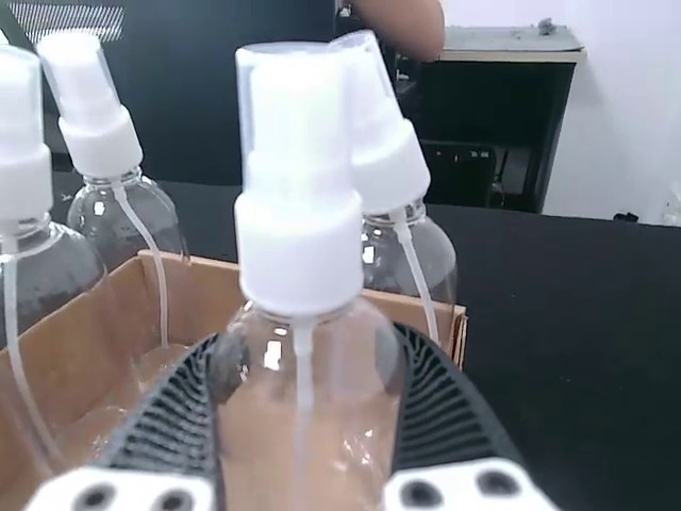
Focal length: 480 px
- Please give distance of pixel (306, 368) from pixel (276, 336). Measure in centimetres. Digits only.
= 0.9
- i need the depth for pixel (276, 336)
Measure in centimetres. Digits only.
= 10.3
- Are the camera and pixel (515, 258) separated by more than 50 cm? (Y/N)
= N.
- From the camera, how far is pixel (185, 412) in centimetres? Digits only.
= 9.5
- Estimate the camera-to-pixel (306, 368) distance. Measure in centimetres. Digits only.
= 10.2
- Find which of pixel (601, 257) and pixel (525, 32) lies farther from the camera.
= pixel (525, 32)
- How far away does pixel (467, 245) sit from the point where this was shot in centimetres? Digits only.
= 34.3
